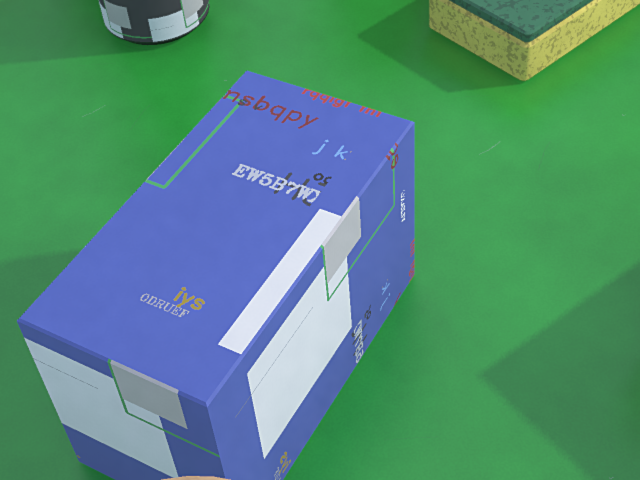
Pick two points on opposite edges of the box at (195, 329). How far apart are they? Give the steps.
Real size ≈ 14.8 cm
Opposite edges: (103, 473), (342, 100)
Size in the image = √((342 - 103)² + (473 - 100)²) = 443 px
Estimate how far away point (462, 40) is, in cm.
49.8
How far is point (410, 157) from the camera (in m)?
0.36
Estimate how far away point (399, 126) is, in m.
0.35
